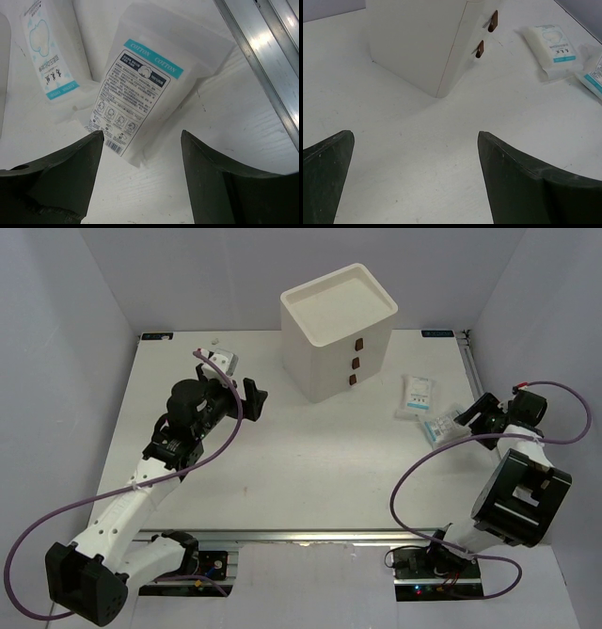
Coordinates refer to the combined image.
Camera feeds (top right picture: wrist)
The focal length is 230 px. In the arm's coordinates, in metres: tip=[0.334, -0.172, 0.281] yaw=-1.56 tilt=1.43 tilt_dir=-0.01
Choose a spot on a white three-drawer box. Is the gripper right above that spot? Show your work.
White three-drawer box: at (427, 32)
Where the gripper would land: (399, 204)
Offset right in the image ≈ 0.023 m
Offset up in the image ≈ 0.217 m
Image right, in the arm's axes = (cos(yaw), sin(yaw)) = (cos(-1.56), sin(-1.56)) = (0.011, -1.000)
Image up, in the arm's axes = (-sin(yaw), cos(yaw)) = (1.000, 0.011)
Move = offset right × image right + offset up × image up = 0.023 × (0.011, -1.000) + 0.217 × (1.000, 0.011) = (0.217, -0.021) m
Target = tip + move = (0.334, -0.172) + (0.217, -0.021) = (0.551, -0.193) m
Distance to move = √(0.217² + (-0.021)²) = 0.218 m
Lined up (within 0.02 m)? 0.218 ≥ 0.02, so no
